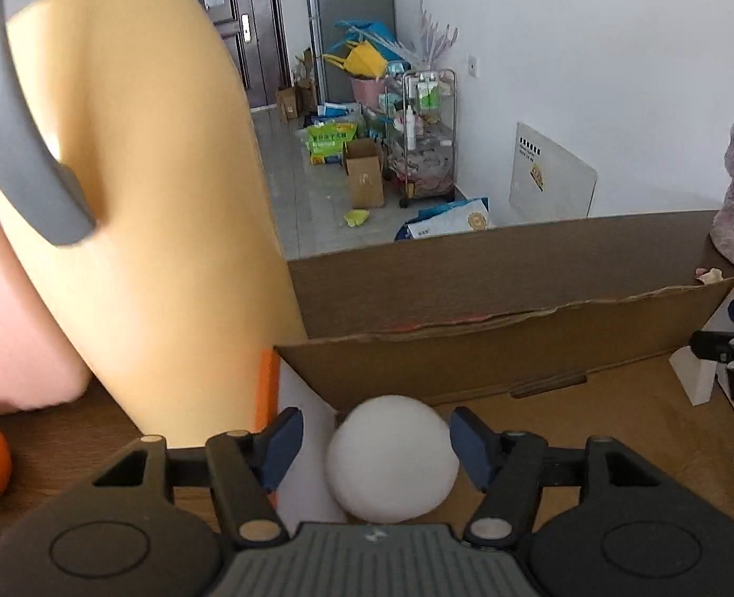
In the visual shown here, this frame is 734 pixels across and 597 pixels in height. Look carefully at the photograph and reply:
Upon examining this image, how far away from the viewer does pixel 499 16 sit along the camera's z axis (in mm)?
1056

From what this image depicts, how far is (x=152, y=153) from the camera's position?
115 millimetres

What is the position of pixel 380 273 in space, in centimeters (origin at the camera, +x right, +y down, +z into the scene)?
(1.1, -2.1, 32.5)

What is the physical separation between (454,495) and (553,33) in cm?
116.9

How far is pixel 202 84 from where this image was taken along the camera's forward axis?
0.408ft

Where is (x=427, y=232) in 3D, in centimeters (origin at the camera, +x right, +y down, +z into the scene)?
(19.1, -21.0, 123.6)

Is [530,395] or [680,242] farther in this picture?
[680,242]

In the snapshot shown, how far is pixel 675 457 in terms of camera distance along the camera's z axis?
6.79 inches

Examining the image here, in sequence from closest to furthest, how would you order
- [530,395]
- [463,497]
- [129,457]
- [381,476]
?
[129,457] < [381,476] < [463,497] < [530,395]

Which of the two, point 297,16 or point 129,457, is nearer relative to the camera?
point 129,457

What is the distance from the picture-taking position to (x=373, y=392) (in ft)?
0.69

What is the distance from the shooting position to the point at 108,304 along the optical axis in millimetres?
134

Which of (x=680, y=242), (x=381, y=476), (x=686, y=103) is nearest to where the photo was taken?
(x=381, y=476)

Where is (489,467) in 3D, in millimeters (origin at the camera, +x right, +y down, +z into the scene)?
(31, 42, 90)

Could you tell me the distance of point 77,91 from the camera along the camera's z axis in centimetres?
8.6

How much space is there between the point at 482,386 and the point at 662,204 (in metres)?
0.75

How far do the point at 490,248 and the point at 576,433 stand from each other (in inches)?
7.43

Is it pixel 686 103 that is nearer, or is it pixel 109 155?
pixel 109 155

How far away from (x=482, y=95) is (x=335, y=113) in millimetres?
1249

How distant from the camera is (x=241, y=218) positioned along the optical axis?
0.530 ft

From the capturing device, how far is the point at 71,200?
0.09 metres

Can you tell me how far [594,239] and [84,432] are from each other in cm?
47.5

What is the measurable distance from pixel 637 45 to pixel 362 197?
140.2 cm
